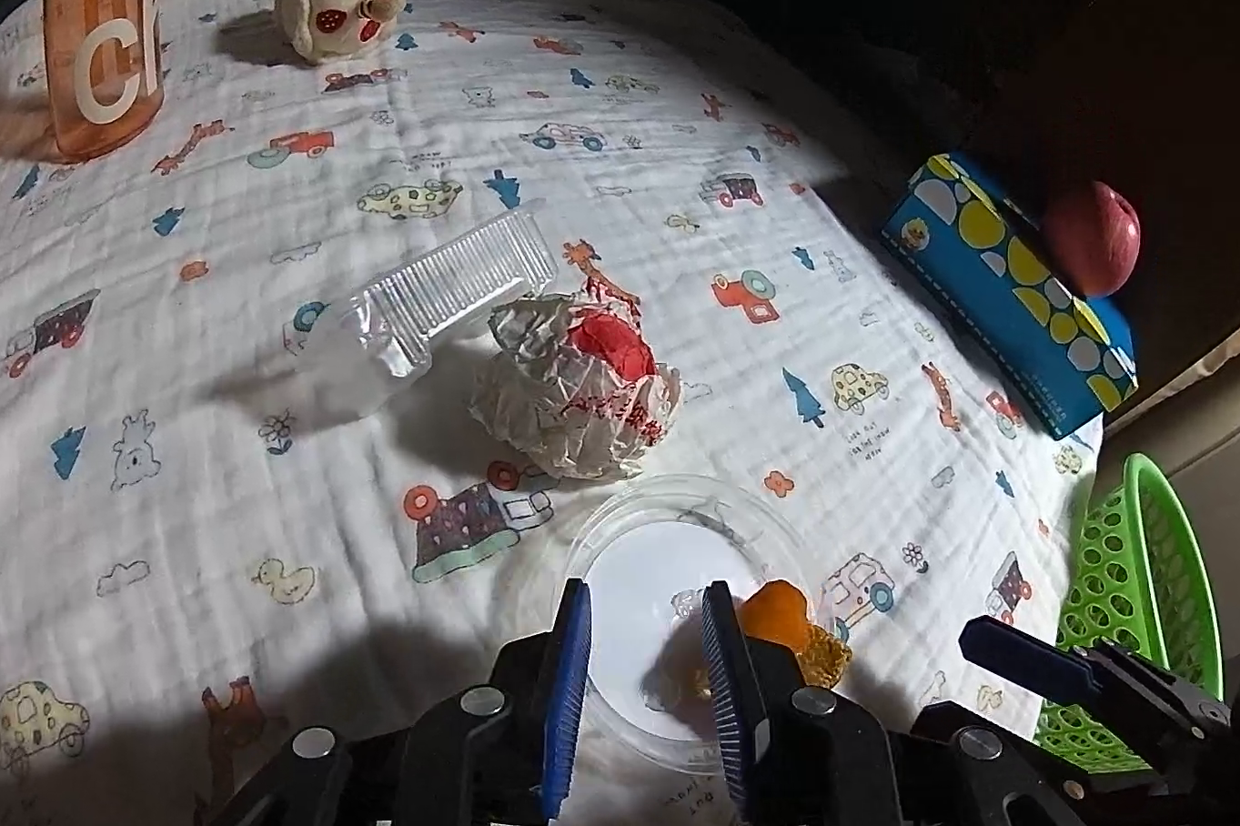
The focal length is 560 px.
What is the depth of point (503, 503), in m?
0.171
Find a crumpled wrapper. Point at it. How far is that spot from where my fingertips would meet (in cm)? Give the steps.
Where the fingertips would meet: at (641, 603), depth ≈ 13.1 cm
Crumpled wrapper: at (575, 394), depth ≈ 14.6 cm
Forward = object depth - fingertip depth = 14.6 - 13.1 = 1.5 cm
Right of the fingertips ≈ -1.7 cm
Down from the fingertips ≈ -5.1 cm
Straight-line distance = sqrt(forward^2 + right^2 + down^2) = sqrt(1.5^2 + (-1.7)^2 + (-5.1)^2) = 5.6 cm
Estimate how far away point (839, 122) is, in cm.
50.5
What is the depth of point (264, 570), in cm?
13.0
